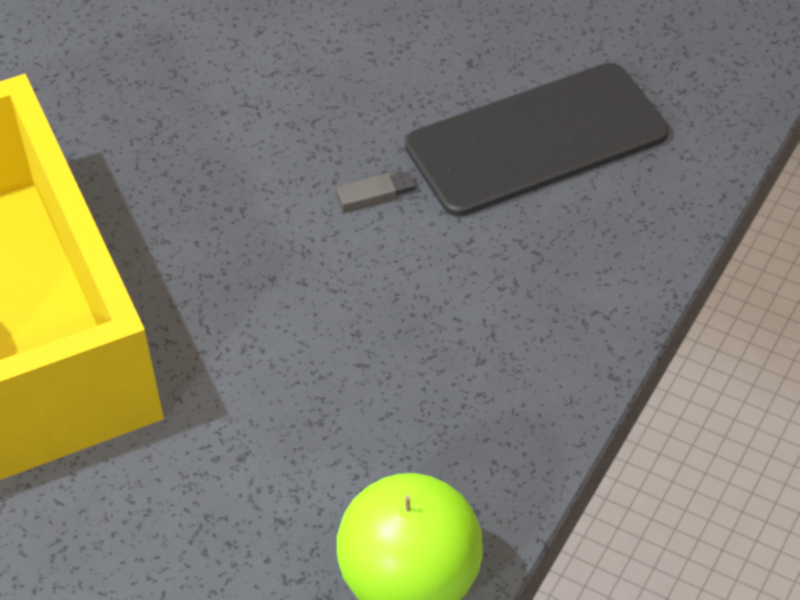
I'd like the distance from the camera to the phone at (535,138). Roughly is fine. 42 inches
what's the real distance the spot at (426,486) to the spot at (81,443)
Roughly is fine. 8 inches
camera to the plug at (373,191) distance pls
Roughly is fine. 41 inches
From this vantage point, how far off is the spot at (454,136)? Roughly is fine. 42 inches
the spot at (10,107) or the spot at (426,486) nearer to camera the spot at (426,486)
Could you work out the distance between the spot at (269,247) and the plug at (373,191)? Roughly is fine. 3 inches
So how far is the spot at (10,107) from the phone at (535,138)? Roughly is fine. 12 inches
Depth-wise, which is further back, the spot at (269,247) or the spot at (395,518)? the spot at (269,247)
